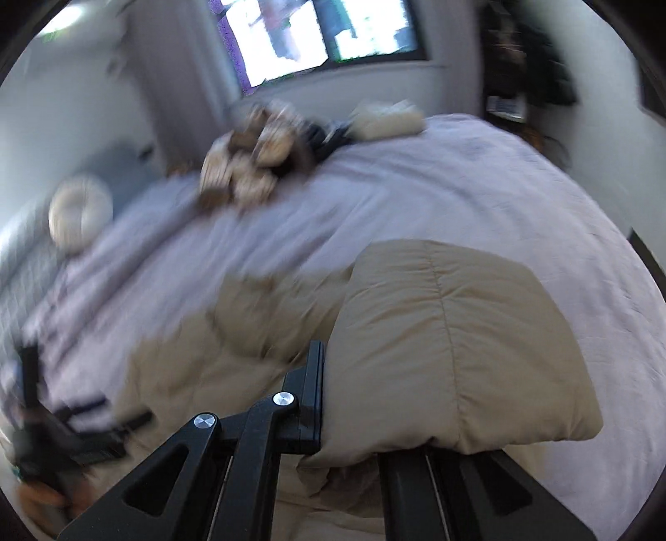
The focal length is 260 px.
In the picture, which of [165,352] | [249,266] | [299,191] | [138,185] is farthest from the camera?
[138,185]

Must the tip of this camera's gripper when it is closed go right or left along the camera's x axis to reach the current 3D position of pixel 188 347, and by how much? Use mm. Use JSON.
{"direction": "left", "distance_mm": 195}

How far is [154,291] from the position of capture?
0.528 metres

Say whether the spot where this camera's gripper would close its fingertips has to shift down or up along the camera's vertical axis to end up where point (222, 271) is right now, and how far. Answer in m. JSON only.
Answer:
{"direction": "up", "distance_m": 0.060}

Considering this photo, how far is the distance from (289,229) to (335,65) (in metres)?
1.471

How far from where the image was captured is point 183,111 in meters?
1.327

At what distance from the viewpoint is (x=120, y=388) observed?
34.2cm

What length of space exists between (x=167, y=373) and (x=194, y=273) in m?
0.288

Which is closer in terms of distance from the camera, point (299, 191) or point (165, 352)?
point (165, 352)

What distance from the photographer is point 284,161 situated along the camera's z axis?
2.262 feet

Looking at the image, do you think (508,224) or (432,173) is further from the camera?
(432,173)

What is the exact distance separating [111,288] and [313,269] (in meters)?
0.593

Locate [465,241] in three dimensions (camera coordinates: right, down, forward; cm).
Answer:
(22.6, -6.6, 36.6)

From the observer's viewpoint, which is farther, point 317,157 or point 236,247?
point 317,157

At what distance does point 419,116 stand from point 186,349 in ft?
3.208

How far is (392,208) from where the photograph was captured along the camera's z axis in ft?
1.570

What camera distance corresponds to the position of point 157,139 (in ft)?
4.951

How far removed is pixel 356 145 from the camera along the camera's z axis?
0.772 meters

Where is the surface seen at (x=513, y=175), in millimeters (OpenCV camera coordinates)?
(460, -263, 459)

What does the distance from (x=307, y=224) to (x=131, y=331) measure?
0.472 metres

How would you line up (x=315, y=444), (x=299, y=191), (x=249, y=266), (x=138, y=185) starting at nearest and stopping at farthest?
(x=315, y=444), (x=249, y=266), (x=299, y=191), (x=138, y=185)

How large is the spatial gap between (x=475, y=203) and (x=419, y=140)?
42.6cm

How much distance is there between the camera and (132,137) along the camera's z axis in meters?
1.249

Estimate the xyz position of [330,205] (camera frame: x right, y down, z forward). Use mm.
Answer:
(10, -171, 549)

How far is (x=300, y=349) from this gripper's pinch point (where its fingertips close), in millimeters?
147

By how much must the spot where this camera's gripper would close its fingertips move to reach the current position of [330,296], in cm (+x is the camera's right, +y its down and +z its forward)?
(0.4, -2.0, 16.3)

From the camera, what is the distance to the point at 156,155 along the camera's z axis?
60.35 inches
